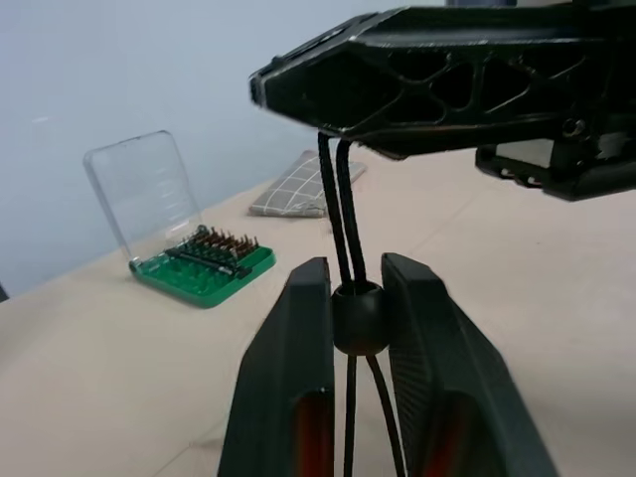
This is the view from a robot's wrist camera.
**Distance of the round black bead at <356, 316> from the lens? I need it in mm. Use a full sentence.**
The range from the camera to the round black bead at <356, 316> is 89 millimetres.

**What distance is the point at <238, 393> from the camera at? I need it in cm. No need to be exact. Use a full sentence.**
The camera sees the point at <238, 393> at a depth of 6 centimetres.

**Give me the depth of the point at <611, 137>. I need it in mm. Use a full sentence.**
Looking through the camera, the point at <611, 137> is about 92 millimetres away.

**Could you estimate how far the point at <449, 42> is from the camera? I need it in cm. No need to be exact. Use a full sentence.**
The point at <449, 42> sits 7 centimetres from the camera.

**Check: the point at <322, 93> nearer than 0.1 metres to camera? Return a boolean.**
true

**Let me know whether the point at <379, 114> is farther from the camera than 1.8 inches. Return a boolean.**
true

